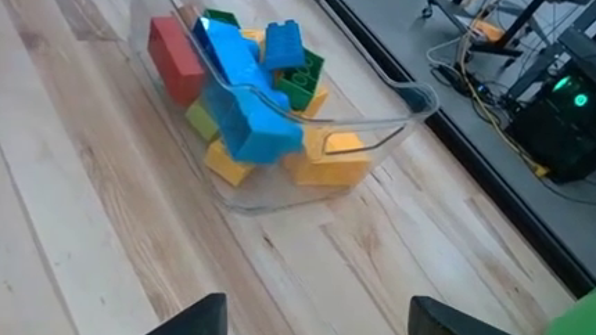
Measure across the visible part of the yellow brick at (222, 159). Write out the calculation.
True size ≈ 3.5 cm
Edge pixels: (208, 148), (244, 177)
Size in the image = sqrt((244 - 208)^2 + (177 - 148)^2) = 46 px
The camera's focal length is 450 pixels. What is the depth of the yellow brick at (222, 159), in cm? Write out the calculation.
Distance from the camera = focal length * true size / size in the image = 450 * 3.5 / 46 = 34.2 cm
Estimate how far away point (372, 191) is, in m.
0.43
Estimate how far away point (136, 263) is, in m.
0.29
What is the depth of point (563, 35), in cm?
258.6
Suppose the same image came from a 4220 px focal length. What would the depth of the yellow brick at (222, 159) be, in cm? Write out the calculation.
Distance from the camera = focal length * true size / size in the image = 4220 * 3.5 / 46 = 321.1 cm
